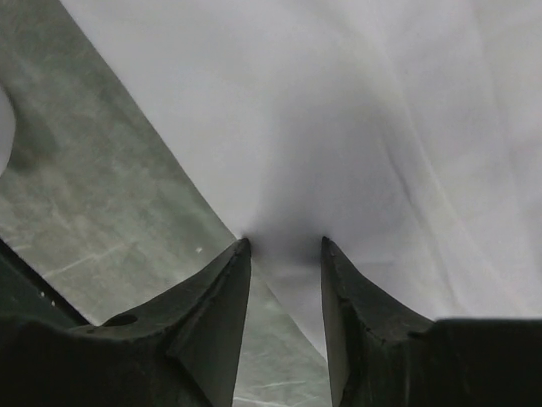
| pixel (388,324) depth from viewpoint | 7.1cm |
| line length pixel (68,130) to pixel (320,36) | 9.6cm |
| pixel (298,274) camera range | 15.9cm |
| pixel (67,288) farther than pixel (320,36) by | 7.9cm |
